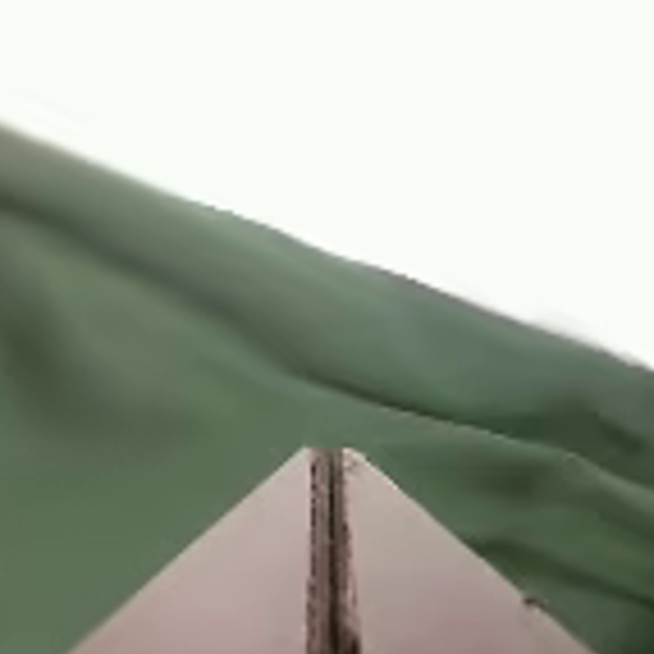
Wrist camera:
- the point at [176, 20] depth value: 34.0 cm
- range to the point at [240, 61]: 35.5 cm
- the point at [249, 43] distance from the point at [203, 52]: 1.6 cm
